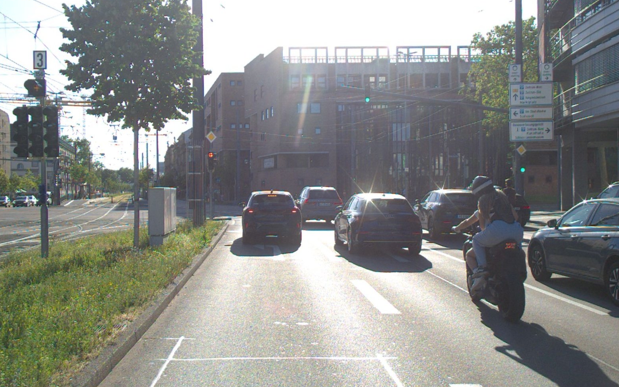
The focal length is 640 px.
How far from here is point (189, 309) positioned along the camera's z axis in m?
8.23

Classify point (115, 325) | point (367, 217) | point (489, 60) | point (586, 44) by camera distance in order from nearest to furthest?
1. point (115, 325)
2. point (367, 217)
3. point (586, 44)
4. point (489, 60)

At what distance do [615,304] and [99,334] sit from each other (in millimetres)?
6852

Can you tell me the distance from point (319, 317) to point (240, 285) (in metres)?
2.75

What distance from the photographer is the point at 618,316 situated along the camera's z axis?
26.6ft

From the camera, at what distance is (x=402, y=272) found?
12281 mm

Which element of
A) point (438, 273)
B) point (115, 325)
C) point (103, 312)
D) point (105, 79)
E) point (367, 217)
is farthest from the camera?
point (367, 217)

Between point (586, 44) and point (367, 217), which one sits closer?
point (367, 217)

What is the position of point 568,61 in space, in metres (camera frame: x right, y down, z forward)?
(14.72, -7.16, 36.62)

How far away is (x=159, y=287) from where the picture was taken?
8.94 metres

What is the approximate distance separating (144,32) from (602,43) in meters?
23.7

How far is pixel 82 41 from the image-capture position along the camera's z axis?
12645 mm

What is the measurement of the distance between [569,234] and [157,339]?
7002mm

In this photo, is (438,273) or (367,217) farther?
(367,217)

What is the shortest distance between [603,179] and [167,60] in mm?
52887

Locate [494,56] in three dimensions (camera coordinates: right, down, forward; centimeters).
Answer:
(1580, -1114, 5492)

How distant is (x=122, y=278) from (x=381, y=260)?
252 inches

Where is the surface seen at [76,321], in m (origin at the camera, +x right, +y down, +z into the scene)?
(-2.34, 1.23, 6.41)

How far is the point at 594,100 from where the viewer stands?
33.4 meters

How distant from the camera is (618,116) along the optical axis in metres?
27.7

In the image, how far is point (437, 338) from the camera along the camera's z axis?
6.63 m

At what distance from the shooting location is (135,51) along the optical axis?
1243cm

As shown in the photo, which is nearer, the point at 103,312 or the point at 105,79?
the point at 103,312
